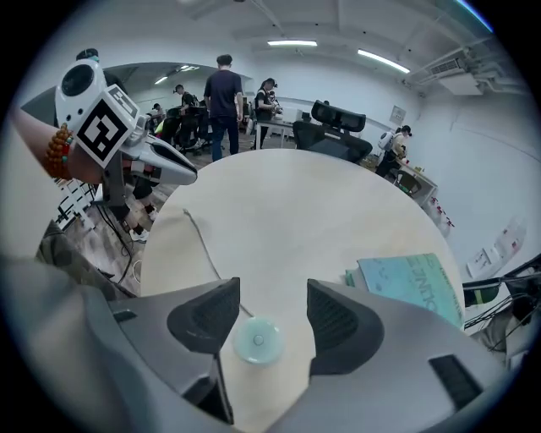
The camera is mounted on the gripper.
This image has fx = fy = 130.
**Question:** how far away is point 159,257 from the camera in this shot
A: 24 cm B: 16 cm
**Answer:** B

**Question:** Which of point 299,112 and point 341,117 is the camera farther from?
A: point 299,112 B: point 341,117
**Answer:** A

**Question:** Point 259,156 — depth?
A: 96 cm B: 53 cm
**Answer:** B

**Question:** Tell me the distance from the viewpoint to point 354,220.
A: 28 cm B: 134 cm C: 61 cm D: 13 cm
**Answer:** A

**Question:** What's the distance from my viewpoint to point 350,224?
A: 12 cm B: 59 cm C: 27 cm
**Answer:** C

**Question:** What distance is there between point 249,167 and point 259,156?
A: 4 cm B: 26 cm C: 14 cm D: 8 cm
**Answer:** C

**Question:** Work out how far point 249,167 is from the camera's viewpoint.
A: 60 cm B: 84 cm C: 43 cm
**Answer:** C

